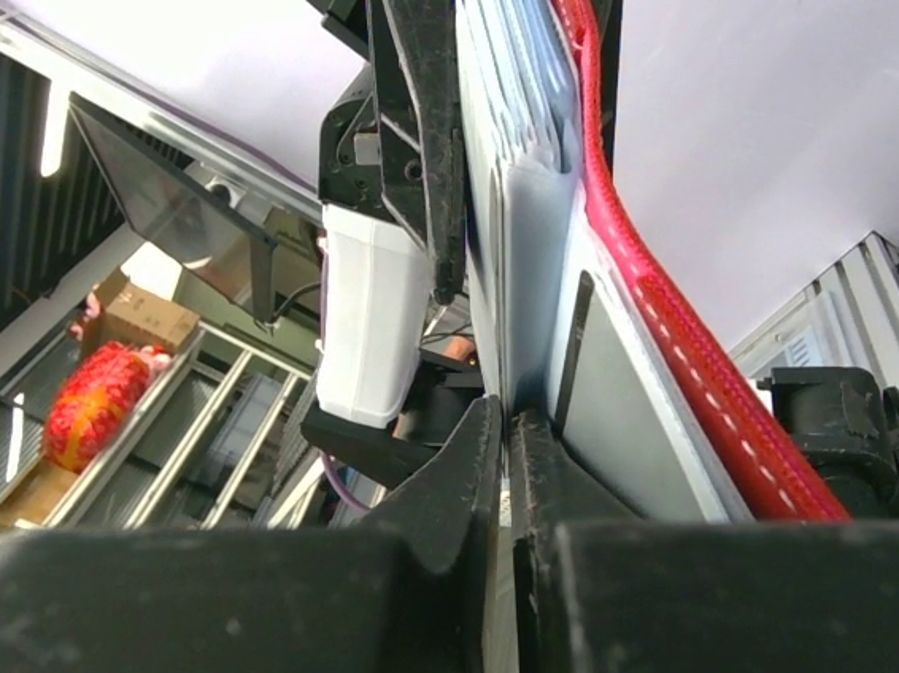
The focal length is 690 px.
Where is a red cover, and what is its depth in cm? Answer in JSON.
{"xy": [102, 391], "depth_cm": 356.5}
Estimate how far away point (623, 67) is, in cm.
60.8
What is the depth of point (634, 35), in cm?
58.8
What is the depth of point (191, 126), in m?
0.688
